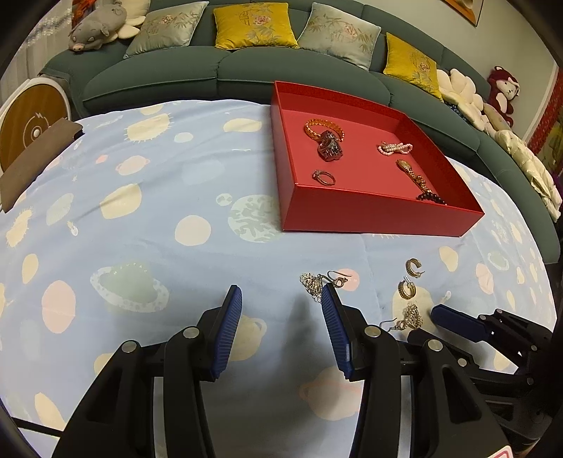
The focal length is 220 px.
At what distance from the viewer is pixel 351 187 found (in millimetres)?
220

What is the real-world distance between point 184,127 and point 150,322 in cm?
24.0

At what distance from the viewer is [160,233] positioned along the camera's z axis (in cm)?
15.4

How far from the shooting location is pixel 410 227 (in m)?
0.183

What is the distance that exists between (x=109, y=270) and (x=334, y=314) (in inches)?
6.32

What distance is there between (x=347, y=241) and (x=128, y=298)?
6.99 inches

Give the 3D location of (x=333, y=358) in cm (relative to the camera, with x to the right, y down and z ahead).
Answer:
(3.3, 7.9, 12.4)

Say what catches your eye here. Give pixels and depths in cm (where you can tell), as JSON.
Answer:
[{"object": "red tray", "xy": [373, 215], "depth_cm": 16.3}, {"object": "dark brooch", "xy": [330, 148], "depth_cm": 23.1}, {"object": "ring", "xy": [324, 177]}, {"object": "green sofa", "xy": [246, 67], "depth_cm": 61.6}, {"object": "gold bracelet", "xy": [322, 127]}]

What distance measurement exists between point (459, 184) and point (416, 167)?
82 millimetres

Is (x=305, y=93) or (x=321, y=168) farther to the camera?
(x=305, y=93)

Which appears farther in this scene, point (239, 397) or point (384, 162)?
point (384, 162)

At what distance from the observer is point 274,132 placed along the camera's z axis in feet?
0.756

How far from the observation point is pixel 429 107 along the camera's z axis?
72.2 cm

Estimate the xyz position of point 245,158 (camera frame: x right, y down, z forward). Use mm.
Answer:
(-39, -82, 218)

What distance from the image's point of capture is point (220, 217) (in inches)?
6.81

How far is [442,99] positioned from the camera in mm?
855

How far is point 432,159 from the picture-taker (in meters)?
0.256

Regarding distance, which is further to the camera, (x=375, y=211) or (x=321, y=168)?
(x=321, y=168)
